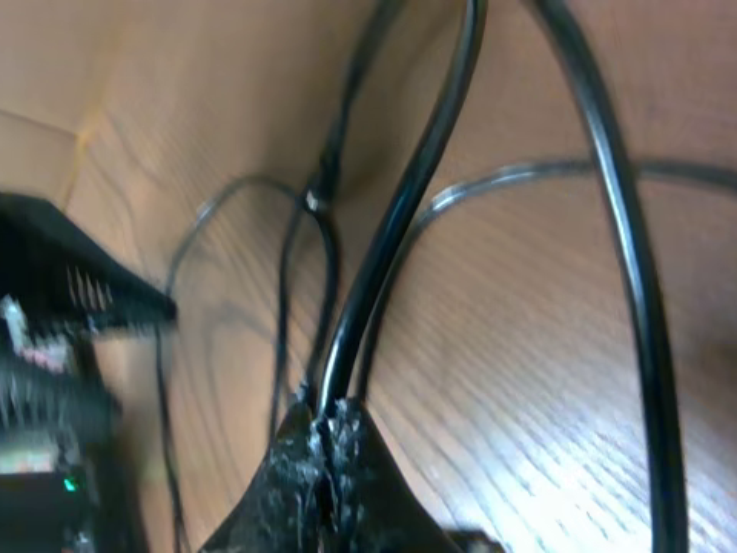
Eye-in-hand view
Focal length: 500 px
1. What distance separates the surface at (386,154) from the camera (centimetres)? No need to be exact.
approximately 21 centimetres
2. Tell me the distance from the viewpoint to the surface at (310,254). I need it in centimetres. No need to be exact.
approximately 24 centimetres
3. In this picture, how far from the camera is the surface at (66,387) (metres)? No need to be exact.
approximately 0.14 metres
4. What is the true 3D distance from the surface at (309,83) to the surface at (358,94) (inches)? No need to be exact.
approximately 2 inches
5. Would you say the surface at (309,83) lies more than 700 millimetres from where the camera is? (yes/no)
no
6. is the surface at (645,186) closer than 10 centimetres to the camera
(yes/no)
no
